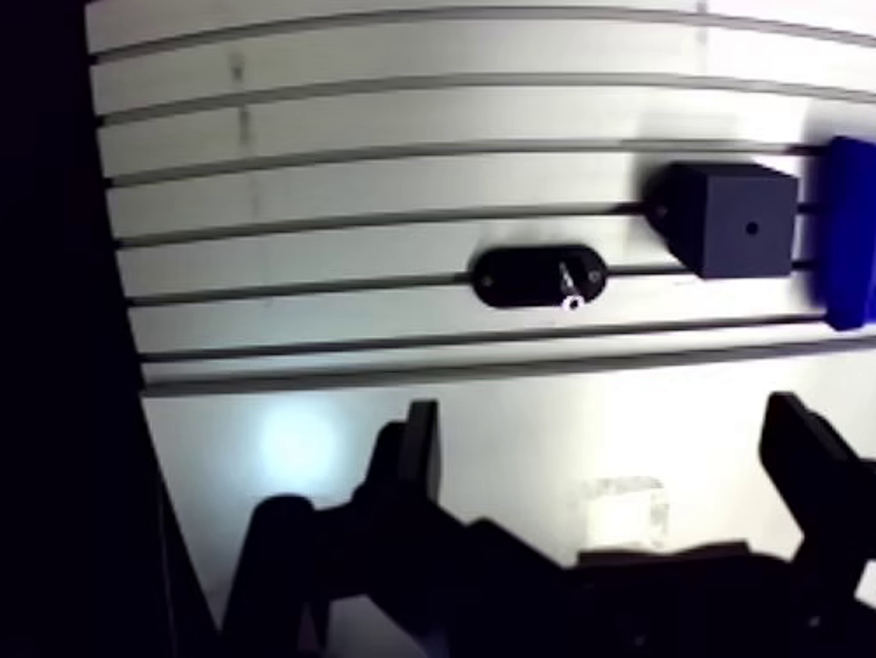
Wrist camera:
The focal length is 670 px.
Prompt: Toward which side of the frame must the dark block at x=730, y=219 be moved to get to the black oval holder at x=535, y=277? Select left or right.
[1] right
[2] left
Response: [2] left

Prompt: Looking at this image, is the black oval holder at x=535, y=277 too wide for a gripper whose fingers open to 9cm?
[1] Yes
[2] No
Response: [2] No

